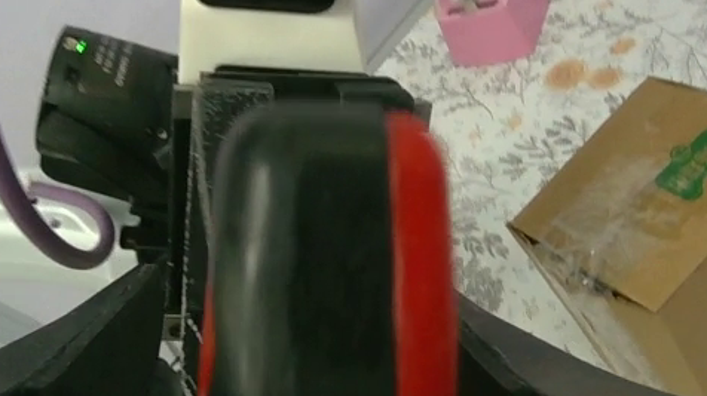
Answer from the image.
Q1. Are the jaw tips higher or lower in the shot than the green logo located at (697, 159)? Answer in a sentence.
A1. The jaw tips are lower in the shot.

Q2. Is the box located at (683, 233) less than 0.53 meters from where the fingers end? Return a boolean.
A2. true

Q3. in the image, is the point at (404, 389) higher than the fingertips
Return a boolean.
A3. False.

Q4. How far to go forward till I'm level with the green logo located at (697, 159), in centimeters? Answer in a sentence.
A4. Along the tool axis, the green logo located at (697, 159) sits beyond the tool tip by 13.0 centimeters.

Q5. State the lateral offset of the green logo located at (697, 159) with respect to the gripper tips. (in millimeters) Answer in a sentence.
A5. The left/right displacement of the green logo located at (697, 159) relative to the tool tip is 202 millimeters to the right.

